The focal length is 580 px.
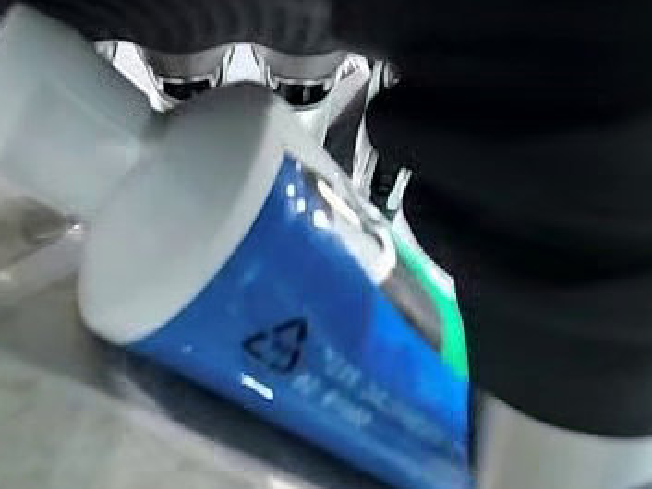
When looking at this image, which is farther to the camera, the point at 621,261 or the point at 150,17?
the point at 150,17

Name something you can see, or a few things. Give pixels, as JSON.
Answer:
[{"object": "grey cap", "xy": [50, 115]}]

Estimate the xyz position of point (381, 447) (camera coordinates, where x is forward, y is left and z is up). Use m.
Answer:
(0.127, -0.012, -0.046)

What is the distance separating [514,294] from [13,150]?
7.4 cm

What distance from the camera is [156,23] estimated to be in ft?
0.29

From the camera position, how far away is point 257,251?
9.9cm

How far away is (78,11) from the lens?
0.09 m

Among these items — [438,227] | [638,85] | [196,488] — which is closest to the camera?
[638,85]

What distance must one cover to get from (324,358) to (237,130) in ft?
0.15

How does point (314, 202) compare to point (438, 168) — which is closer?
point (438, 168)

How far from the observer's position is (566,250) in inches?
2.53

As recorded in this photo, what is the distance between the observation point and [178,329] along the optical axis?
3.83 inches

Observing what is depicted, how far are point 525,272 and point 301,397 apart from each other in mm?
59

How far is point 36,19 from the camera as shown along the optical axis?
0.08m

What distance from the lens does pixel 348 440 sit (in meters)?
0.12

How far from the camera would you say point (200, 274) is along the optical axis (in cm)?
9.5

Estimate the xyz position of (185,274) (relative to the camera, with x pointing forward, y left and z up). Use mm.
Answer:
(95, 24, -5)

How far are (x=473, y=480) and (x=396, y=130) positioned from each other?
67mm
